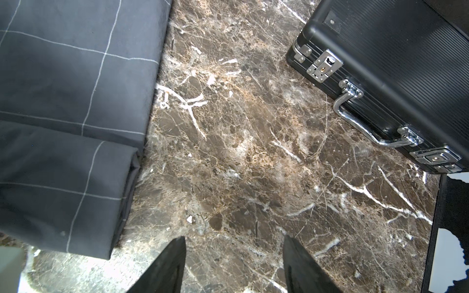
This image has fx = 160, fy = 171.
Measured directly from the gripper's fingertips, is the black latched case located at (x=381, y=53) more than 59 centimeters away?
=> no
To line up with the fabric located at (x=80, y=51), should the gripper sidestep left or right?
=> left
